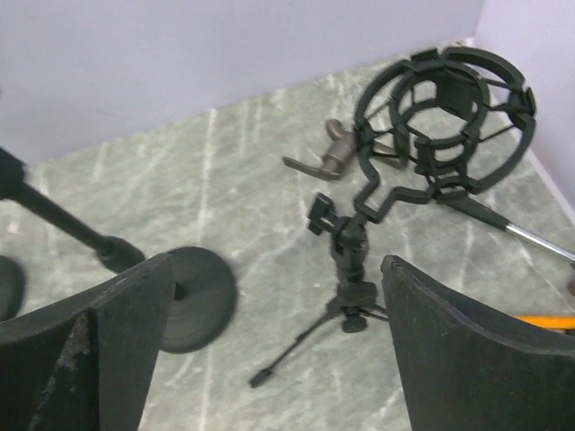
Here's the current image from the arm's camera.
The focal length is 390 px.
What is the depth value of point (x=486, y=34)? Use centimeters. Format: JSON -> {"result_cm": 49.3}
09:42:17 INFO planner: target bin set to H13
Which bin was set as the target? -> The target bin was set to H13.
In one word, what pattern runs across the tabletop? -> Woodgrain
Tell me how far into the scene point (x=215, y=311) sits, measured from the camera. Use centimeters. Format: JSON -> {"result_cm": 38.5}
Estimate how far point (x=434, y=292) lies from the metal tap located at (x=336, y=152) in the physical scene. Use centimeters. Format: JSON -> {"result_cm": 34.5}
i need the depth for the empty shock mount located at (x=443, y=125)
Use centimeters. Format: JSON -> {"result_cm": 45.9}
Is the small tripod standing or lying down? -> The small tripod is standing upright with its legs spread.
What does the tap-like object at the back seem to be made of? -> It seems to be made of metal.
